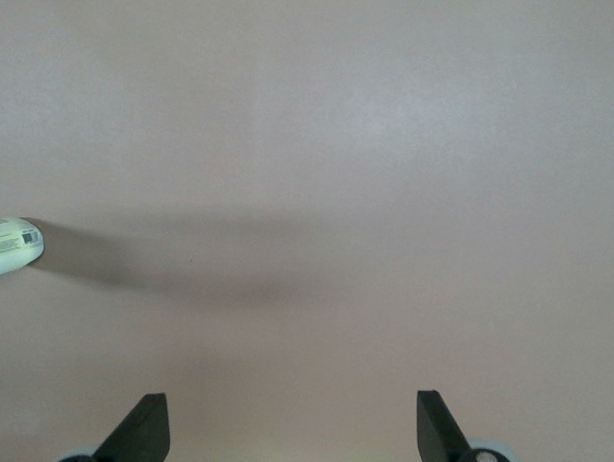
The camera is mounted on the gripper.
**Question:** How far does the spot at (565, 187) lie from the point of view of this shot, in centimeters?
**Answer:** The camera is 57.8 centimeters from the spot at (565, 187).

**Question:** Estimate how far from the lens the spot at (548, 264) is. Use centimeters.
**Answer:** Somewhere near 59.8 centimeters.

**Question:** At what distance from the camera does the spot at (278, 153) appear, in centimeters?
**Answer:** 59.4 centimeters from the camera.

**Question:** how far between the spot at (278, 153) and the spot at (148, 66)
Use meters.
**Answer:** That's roughly 0.210 meters.

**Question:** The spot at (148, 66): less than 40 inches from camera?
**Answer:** Yep

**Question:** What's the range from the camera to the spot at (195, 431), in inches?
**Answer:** Maybe 26.6 inches.

